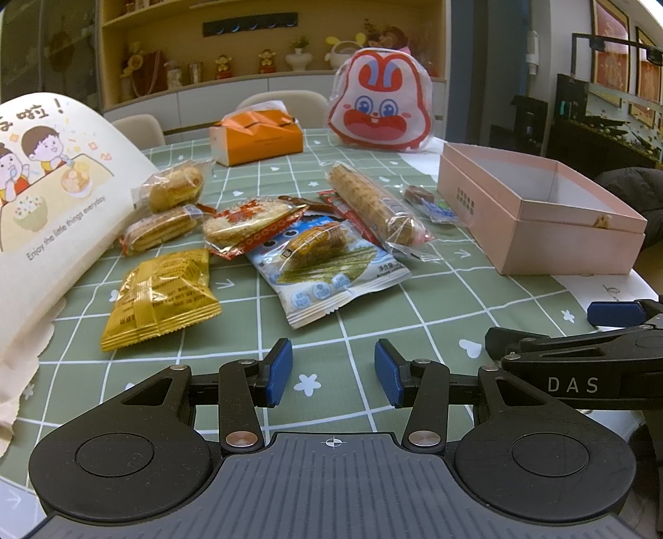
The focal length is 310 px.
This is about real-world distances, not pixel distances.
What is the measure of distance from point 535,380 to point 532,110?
239.9cm

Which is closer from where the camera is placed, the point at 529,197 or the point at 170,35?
the point at 529,197

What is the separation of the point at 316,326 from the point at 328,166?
34.4 cm

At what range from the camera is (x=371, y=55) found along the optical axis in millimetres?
484

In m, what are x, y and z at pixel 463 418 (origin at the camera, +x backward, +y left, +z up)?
(-0.133, -0.065, -0.071)

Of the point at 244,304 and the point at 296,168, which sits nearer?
the point at 244,304

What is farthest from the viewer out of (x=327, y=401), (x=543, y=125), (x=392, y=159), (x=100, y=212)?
(x=543, y=125)

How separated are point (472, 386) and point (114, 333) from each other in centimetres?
19.4

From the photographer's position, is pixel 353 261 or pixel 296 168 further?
pixel 296 168

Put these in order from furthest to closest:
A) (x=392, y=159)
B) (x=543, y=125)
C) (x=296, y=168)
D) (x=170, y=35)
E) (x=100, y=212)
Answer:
(x=543, y=125), (x=170, y=35), (x=392, y=159), (x=296, y=168), (x=100, y=212)

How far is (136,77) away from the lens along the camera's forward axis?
1128 mm

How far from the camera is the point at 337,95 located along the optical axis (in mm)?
550

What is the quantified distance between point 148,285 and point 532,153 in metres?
2.45

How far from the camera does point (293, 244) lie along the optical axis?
0.21 meters

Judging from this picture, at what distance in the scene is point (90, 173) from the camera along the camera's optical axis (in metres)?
0.24

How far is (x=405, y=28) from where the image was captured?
4.081ft

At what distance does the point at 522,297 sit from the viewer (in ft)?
0.67

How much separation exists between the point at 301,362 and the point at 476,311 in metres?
0.12

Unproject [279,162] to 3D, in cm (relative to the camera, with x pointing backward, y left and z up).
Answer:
(-49.4, 8.9, 18.7)

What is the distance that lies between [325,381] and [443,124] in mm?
1534

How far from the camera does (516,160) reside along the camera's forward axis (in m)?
0.35

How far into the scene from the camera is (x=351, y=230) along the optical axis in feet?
0.80

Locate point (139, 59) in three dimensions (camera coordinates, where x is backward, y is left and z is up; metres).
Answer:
(-1.076, 0.991, 1.106)
